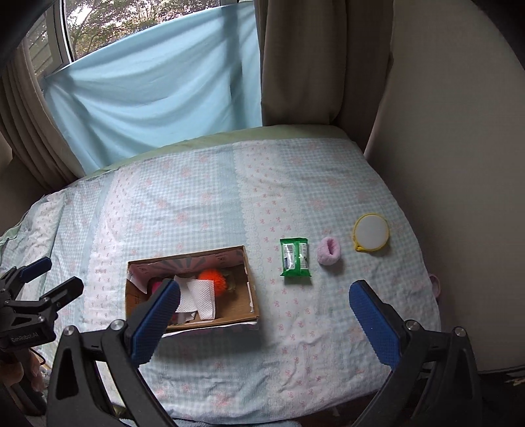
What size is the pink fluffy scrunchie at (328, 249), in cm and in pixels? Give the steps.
Real size ≈ 7.6 cm
Opposite edges: (328, 236), (328, 265)
Size in the image = 265 - 236 = 29 px
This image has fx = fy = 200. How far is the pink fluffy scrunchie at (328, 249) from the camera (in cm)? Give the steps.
Depth = focal length * real size / size in the image = 200 * 7.6 / 29 = 52.4 cm
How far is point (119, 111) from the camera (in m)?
0.770
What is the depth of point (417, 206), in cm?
66.1
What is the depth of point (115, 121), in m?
0.808
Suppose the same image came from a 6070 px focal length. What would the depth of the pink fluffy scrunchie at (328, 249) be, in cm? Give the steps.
Depth = focal length * real size / size in the image = 6070 * 7.6 / 29 = 1590.8 cm
